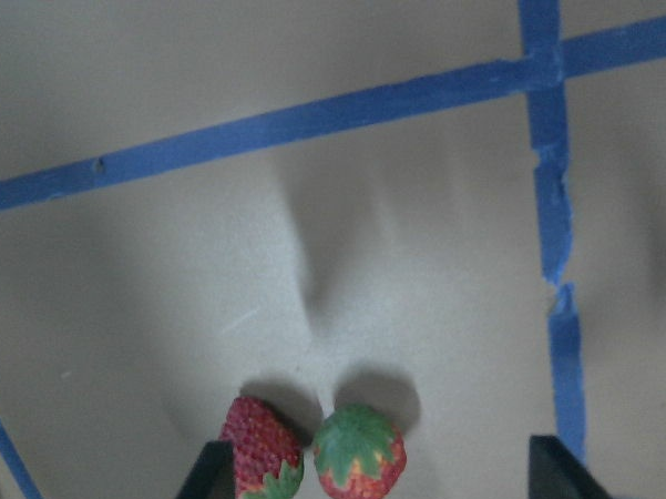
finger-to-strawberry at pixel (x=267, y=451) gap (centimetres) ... 4.0
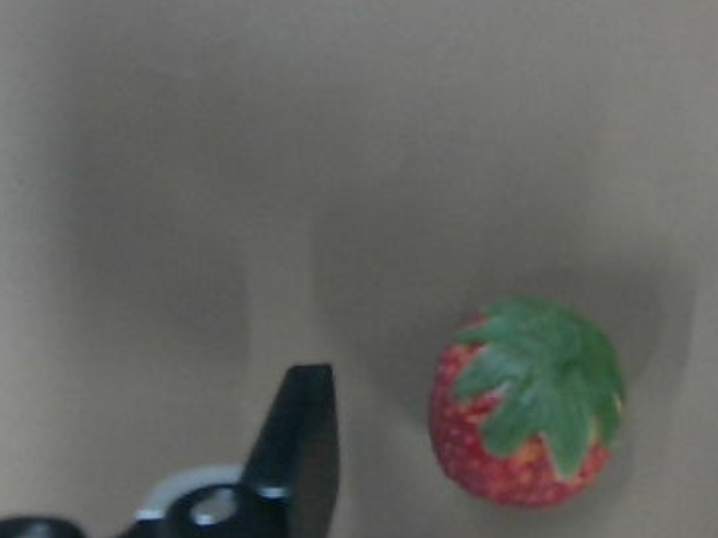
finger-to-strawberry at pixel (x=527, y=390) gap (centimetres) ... 2.3
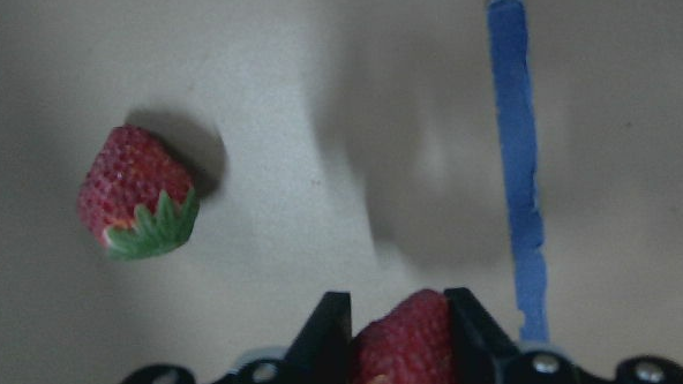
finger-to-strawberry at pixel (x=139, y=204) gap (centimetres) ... 8.1
